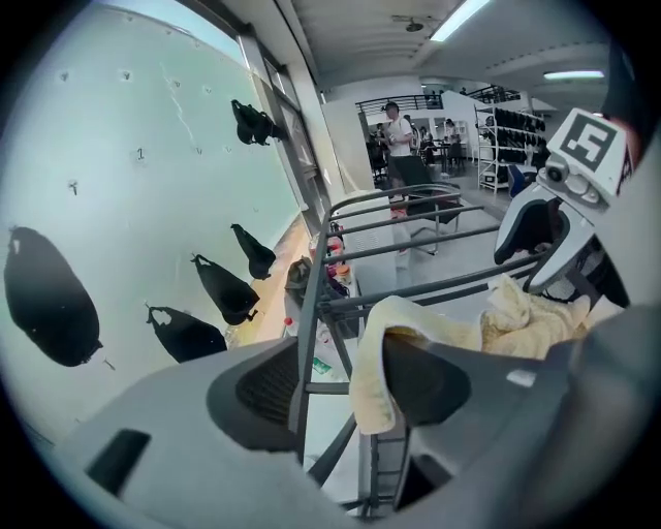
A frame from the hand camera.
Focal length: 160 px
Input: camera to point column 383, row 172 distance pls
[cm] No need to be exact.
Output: Approximately 410 centimetres.
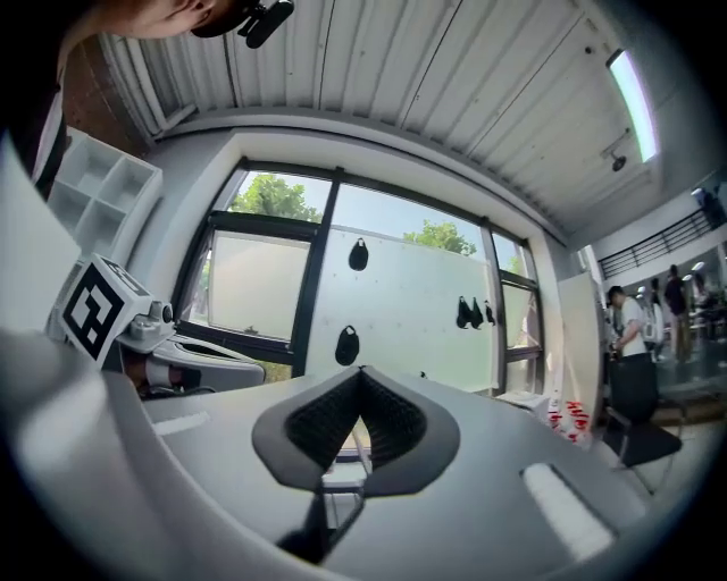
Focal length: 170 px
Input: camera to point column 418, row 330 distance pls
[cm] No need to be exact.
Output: Approximately 120 centimetres.
